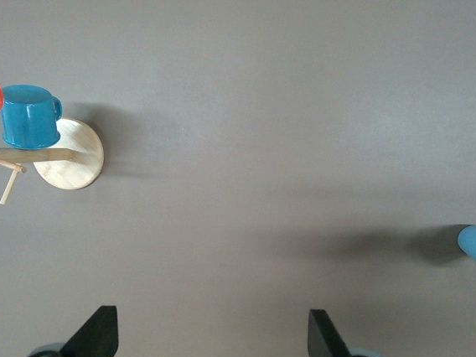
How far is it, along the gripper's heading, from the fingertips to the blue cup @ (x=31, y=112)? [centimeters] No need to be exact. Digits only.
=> 29
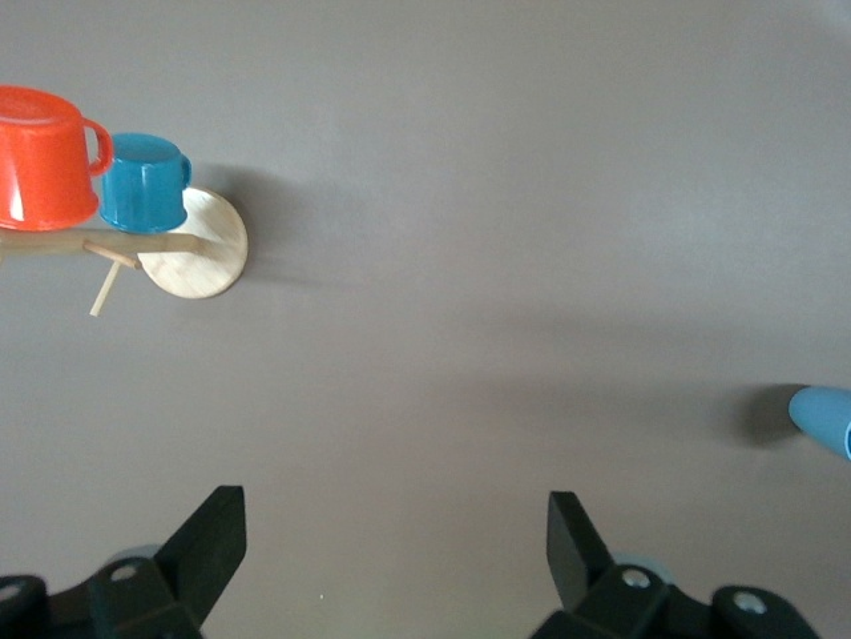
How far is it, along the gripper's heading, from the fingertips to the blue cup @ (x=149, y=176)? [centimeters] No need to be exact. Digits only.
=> 30
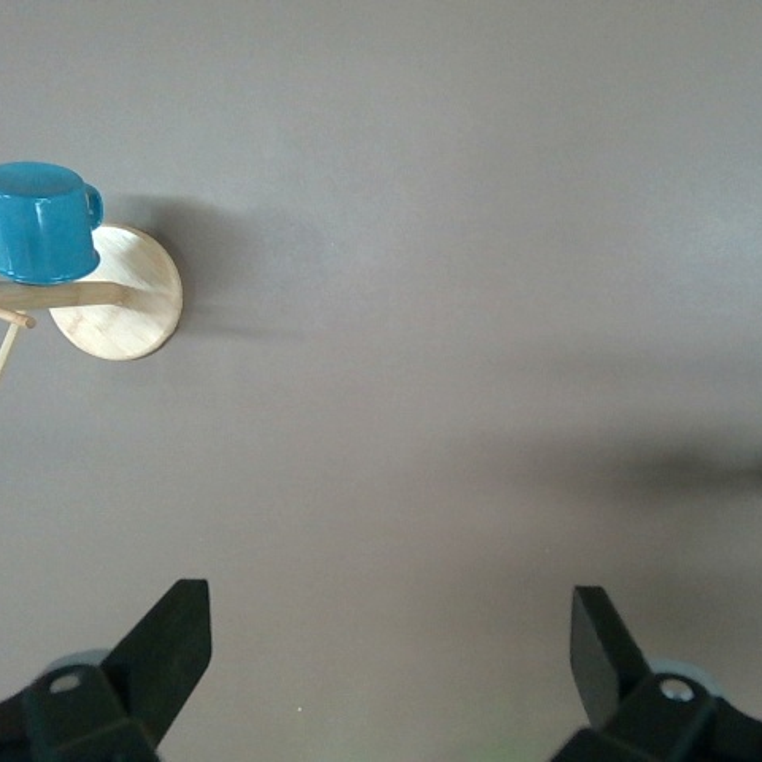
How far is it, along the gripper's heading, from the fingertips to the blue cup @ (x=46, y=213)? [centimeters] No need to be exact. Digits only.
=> 29
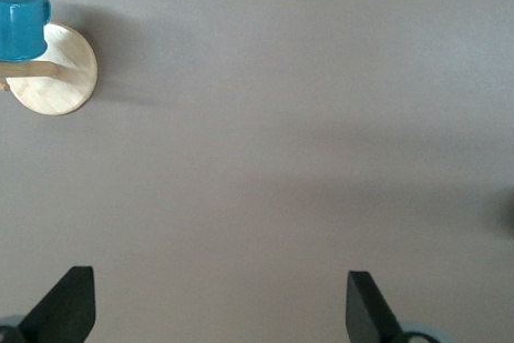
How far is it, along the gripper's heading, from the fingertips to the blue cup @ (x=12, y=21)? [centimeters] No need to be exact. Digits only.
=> 31
